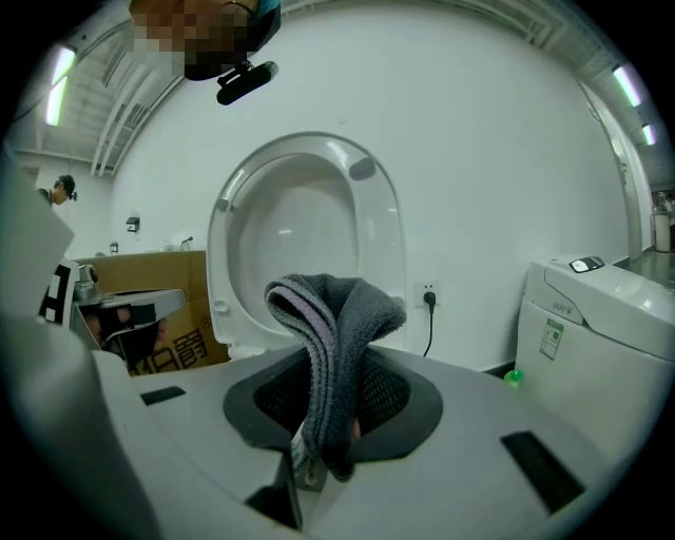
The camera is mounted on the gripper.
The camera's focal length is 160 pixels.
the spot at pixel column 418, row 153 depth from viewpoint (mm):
404
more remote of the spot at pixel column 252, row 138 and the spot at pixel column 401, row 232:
spot at pixel column 252, row 138
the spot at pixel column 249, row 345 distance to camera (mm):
271
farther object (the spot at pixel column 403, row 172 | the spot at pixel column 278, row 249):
spot at pixel column 403, row 172
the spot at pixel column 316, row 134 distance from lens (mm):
234
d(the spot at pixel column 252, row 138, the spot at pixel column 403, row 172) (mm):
606
